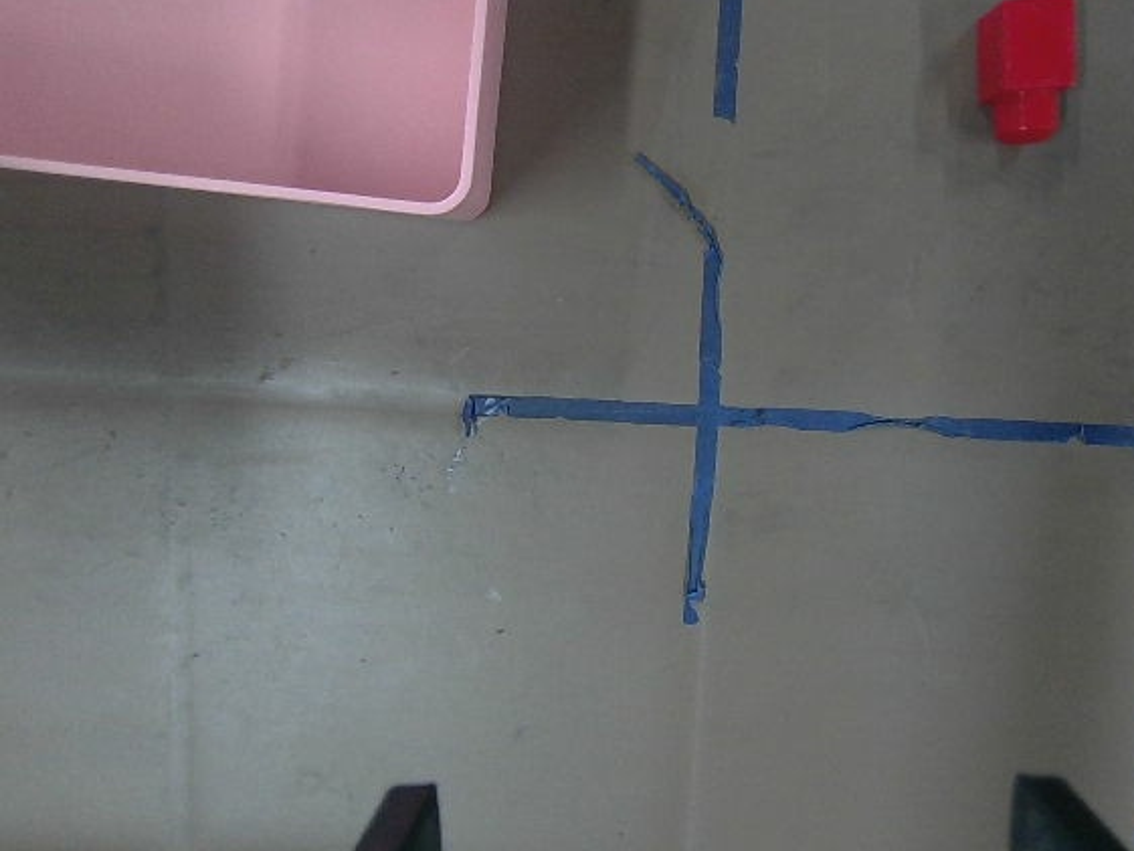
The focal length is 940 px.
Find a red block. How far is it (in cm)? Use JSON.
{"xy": [1027, 59], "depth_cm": 39.5}
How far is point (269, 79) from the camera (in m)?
0.42
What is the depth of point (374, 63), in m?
0.42
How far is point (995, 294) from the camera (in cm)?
44.0
